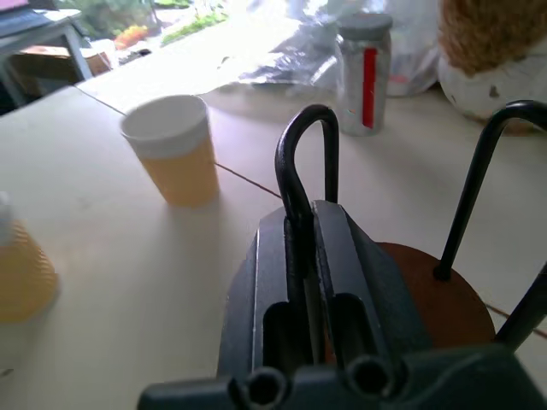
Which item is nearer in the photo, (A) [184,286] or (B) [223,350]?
(B) [223,350]

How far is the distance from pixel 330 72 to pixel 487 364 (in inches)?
15.44

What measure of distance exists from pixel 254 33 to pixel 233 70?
0.083m

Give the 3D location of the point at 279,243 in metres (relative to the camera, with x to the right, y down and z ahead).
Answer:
(0.002, 0.009, 0.077)

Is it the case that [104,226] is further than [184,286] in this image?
Yes

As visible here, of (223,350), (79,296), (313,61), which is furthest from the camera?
(313,61)

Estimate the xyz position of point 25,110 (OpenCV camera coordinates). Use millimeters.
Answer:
(-364, -140, 495)

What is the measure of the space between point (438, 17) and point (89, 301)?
353mm

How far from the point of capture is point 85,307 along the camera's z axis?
236 millimetres

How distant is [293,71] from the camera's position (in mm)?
410

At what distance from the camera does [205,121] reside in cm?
27.0

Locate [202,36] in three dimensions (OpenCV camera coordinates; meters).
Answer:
(-0.132, -0.329, 0.654)

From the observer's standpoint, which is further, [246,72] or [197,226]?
[246,72]

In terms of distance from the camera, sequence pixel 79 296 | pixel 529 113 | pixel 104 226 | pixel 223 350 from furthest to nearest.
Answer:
pixel 104 226 > pixel 79 296 > pixel 529 113 > pixel 223 350

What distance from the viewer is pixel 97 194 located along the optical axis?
1.070ft

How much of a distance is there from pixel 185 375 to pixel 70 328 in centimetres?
9.1

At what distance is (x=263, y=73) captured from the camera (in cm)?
42.9

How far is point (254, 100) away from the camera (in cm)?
44.4

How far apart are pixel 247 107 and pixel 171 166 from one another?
0.630 ft

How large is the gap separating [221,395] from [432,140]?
1.176ft

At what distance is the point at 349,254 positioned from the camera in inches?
2.75

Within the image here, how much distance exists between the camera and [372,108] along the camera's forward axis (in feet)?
1.131

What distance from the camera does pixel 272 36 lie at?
1.564ft
